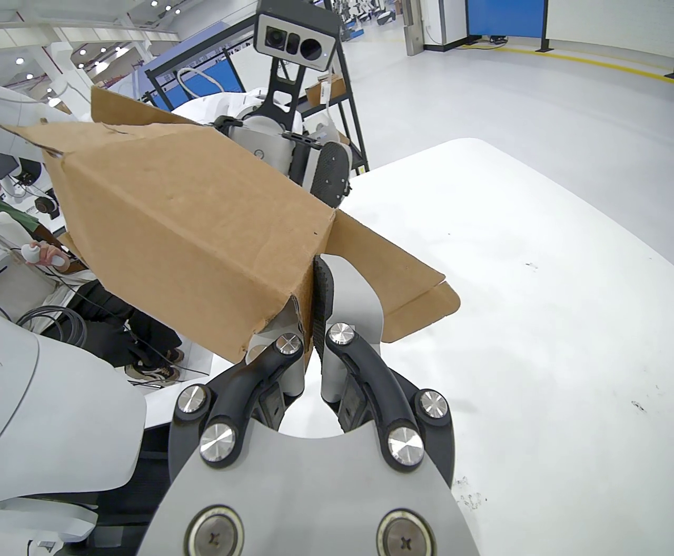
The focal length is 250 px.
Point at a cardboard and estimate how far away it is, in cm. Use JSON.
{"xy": [190, 228], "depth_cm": 8.0}
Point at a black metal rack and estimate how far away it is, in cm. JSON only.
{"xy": [239, 28], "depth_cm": 86.1}
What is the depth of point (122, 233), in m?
0.081
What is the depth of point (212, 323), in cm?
9.5
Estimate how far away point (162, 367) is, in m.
0.996
